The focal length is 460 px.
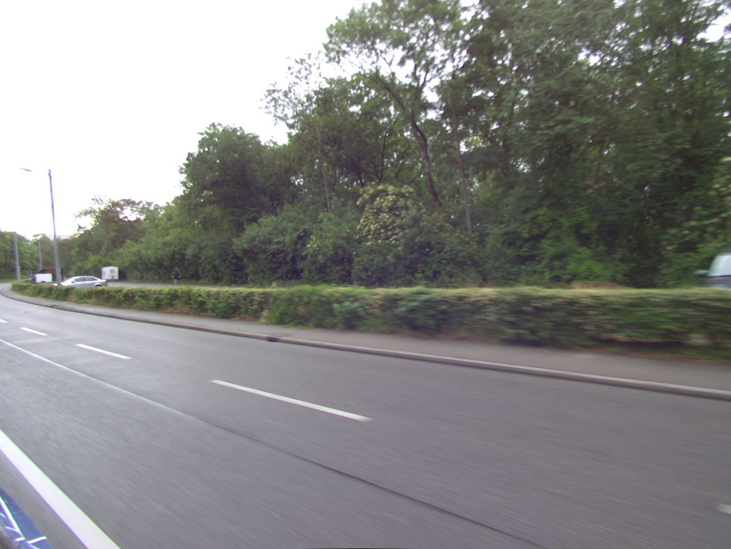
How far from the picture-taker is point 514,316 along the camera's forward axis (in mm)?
8369

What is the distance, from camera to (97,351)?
31.4 feet

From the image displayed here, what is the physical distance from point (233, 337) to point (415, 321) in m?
4.84

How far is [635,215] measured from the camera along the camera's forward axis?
72.0 ft

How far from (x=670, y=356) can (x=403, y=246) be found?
18.5 meters

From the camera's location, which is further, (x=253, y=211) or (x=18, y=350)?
(x=253, y=211)

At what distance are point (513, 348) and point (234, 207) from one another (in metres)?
40.5

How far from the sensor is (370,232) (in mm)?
28340

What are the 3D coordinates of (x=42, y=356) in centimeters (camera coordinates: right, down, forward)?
(-652, 160, 915)

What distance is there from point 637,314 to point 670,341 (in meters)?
0.66

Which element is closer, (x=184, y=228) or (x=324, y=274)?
(x=324, y=274)

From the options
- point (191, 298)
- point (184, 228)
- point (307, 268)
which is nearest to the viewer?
point (191, 298)

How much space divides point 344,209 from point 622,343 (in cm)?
2720

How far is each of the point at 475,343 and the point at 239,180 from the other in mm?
37902

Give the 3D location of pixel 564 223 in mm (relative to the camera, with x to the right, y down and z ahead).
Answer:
(9329, -2292, 21390)

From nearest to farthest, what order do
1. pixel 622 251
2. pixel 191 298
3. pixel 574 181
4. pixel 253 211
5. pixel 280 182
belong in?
pixel 191 298 < pixel 574 181 < pixel 622 251 < pixel 253 211 < pixel 280 182

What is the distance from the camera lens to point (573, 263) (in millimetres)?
20310

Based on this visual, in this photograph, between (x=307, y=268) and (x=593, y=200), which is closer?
(x=593, y=200)

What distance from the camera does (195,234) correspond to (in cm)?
6229

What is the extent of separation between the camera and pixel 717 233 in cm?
1912

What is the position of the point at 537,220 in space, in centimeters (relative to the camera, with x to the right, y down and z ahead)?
(814, -247, 2162)

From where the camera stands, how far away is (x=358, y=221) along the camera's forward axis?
3105cm

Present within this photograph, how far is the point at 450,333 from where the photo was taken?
31.1 ft
